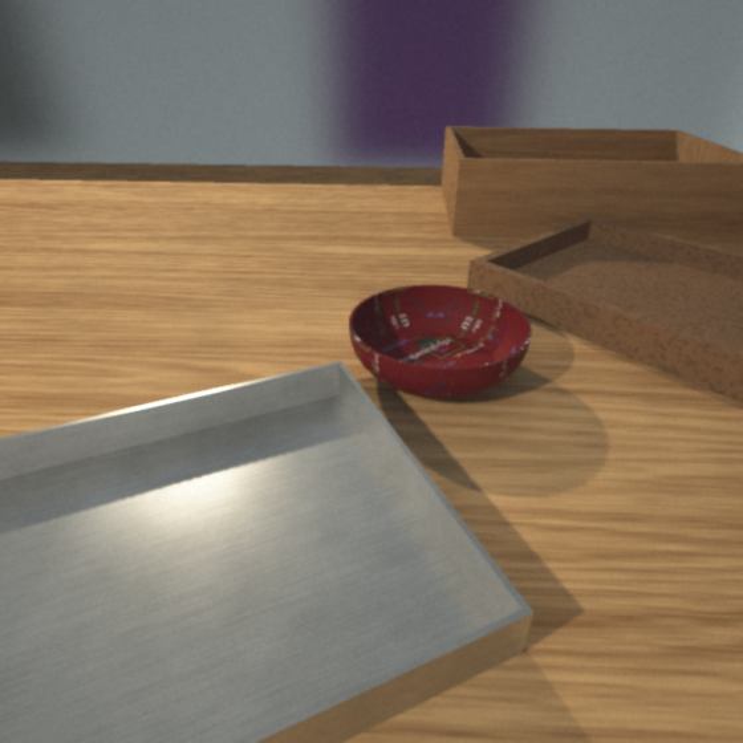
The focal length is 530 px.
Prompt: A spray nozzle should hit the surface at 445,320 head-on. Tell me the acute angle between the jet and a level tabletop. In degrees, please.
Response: About 40°.

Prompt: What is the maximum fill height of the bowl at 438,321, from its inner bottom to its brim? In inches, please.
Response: About 1 inch.

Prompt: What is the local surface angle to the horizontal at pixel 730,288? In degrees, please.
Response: About 0°.

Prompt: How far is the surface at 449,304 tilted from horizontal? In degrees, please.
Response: About 73°.

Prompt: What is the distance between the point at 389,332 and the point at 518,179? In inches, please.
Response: About 9 inches.

